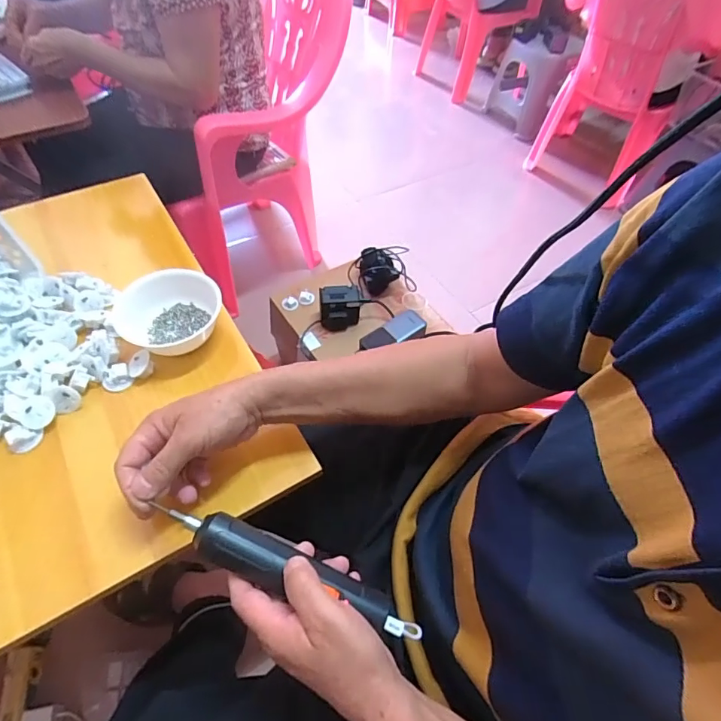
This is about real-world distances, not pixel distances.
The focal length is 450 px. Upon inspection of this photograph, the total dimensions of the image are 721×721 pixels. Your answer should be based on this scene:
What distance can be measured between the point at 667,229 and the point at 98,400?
52.4cm

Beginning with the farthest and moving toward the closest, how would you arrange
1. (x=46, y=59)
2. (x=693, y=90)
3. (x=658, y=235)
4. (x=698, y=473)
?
1. (x=693, y=90)
2. (x=46, y=59)
3. (x=658, y=235)
4. (x=698, y=473)

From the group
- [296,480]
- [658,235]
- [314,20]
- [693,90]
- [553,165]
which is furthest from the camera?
[553,165]

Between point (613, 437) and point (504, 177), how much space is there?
166.1 centimetres

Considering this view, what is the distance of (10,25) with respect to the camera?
0.811 metres

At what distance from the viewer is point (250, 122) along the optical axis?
864 millimetres

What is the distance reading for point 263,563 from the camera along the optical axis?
35.3 centimetres

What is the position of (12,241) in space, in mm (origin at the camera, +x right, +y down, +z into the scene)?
(-416, -143, 541)

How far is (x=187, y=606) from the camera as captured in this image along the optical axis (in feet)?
2.329

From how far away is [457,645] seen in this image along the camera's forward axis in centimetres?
36.1

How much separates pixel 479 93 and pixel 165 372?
2144 mm

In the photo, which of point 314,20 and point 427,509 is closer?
point 427,509

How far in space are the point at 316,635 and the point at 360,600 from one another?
2.43 inches

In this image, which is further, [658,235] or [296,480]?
[296,480]

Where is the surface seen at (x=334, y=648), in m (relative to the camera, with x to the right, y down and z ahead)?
(-0.017, 0.190, 0.298)

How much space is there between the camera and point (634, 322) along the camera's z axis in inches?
10.25

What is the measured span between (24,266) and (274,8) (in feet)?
2.759

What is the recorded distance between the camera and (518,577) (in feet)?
1.036

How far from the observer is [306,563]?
1.130 feet

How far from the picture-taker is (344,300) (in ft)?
2.836

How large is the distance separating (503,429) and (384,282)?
1.644ft

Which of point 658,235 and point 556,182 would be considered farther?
point 556,182

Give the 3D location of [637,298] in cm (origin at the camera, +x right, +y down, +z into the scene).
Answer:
(15.8, -3.5, 25.8)
